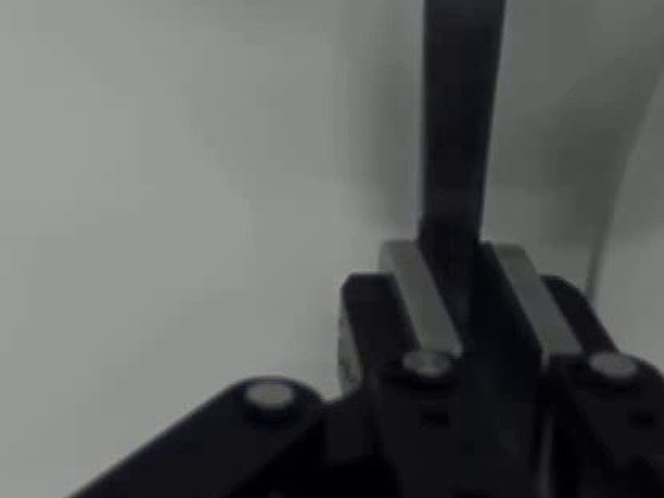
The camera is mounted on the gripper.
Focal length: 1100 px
> How far is the surface at <556, 13> from where the picture was taken, in centimeters?
18.1 centimetres.
> Would the surface at <616, 144> be more than 10 centimetres from the camera in this shot? True or false?
True.
> Hey, which is nearer the camera, the surface at <548, 407> or the surface at <373, 95>?
The surface at <548, 407>.
> What is the distance between the camera and the surface at <437, 405>, in centimeters?
11.7 centimetres.
> I'd like the distance from the camera to the surface at <364, 410>. (in centimeters)
12.8 centimetres.
> Work out how far the surface at <373, 95> is from the surface at <556, 13>. (in centimeters)
3.2 centimetres.
